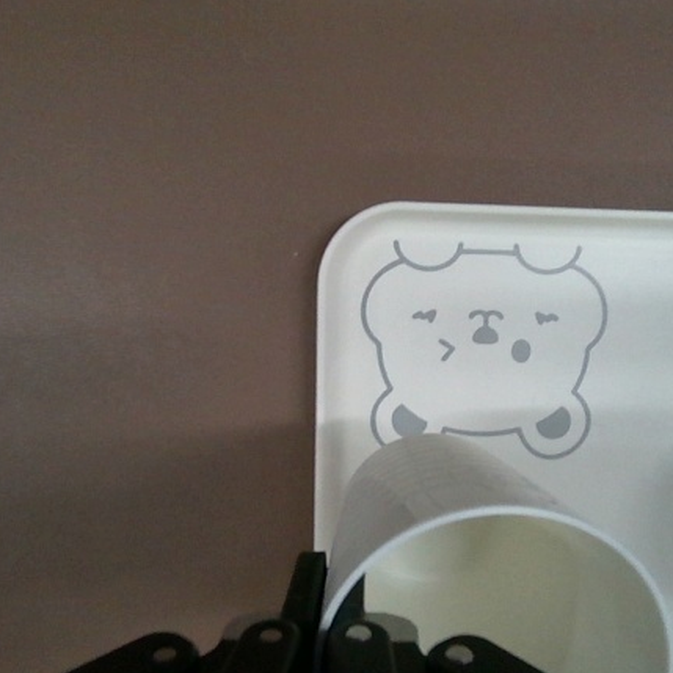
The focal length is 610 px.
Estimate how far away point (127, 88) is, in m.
0.243
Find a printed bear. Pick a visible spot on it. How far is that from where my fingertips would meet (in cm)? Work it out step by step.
Where the fingertips would meet: at (329, 610), depth ≈ 16.4 cm
Printed bear: at (485, 334), depth ≈ 25.6 cm
Ahead = object depth - fingertip depth = 25.6 - 16.4 = 9.2 cm
Right of the fingertips ≈ 6.0 cm
Down from the fingertips ≈ -8.1 cm
Total distance = √(ahead² + right² + down²) = √(9.2² + 6.0² + (-8.1)²) = 13.6 cm
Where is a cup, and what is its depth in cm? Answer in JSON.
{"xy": [462, 549], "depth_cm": 21.9}
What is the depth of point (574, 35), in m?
0.249
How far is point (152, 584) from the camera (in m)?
0.261
